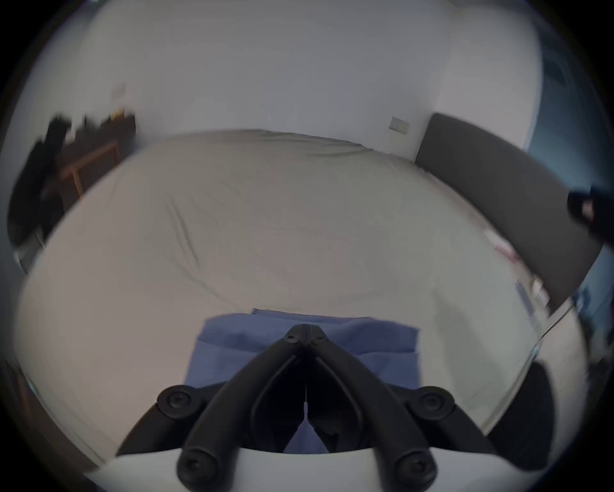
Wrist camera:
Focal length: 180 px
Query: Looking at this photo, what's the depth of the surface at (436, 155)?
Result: 104.1 centimetres
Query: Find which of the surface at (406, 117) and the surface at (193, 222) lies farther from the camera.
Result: the surface at (406, 117)
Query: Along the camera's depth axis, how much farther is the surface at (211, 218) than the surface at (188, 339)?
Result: 16.6 centimetres
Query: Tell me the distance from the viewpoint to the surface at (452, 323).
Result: 24.2 centimetres
